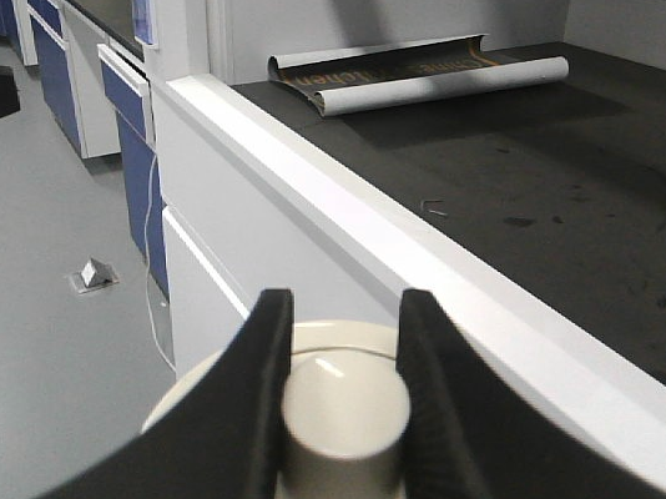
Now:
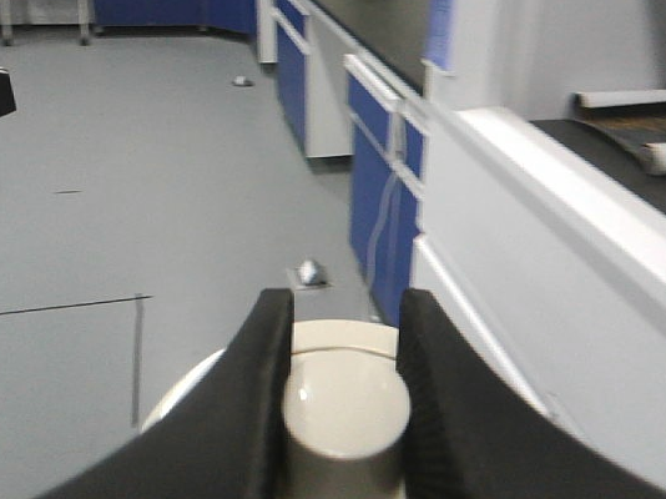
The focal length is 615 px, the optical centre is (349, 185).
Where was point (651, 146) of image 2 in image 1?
[321, 93]
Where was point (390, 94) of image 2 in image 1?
[140, 78]
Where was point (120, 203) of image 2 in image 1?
out of view
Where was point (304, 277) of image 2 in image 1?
[87, 279]
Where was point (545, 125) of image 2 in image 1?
[248, 86]
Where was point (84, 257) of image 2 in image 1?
out of view
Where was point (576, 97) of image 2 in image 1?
[274, 61]
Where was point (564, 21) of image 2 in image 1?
out of view
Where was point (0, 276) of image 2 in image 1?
out of view
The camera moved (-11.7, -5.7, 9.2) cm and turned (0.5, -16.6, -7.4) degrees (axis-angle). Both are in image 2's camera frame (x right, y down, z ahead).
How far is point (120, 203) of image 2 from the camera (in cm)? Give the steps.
In image 1: out of view, so can't triangulate
Estimated depth ~ 229.3 cm
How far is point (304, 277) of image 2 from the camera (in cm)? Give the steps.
In image 1: (87, 279)
Lens distortion: small
With the camera's turn undone = (87, 279) rotated by (-0.5, 16.6, 7.4) degrees = (269, 256)
Disparity in x = 269 - 304 = -35 px
Pixels from centre = 269 - 349 = -80 px
Depth = (focal length * move right - pixels from centre * move ahead) / disparity = (615 * (-11.7) - (-80) * 9.2) / (-35) = (-7195.5 - (-736)) / (-35) = -6459.5 / (-35) = 184.6 cm
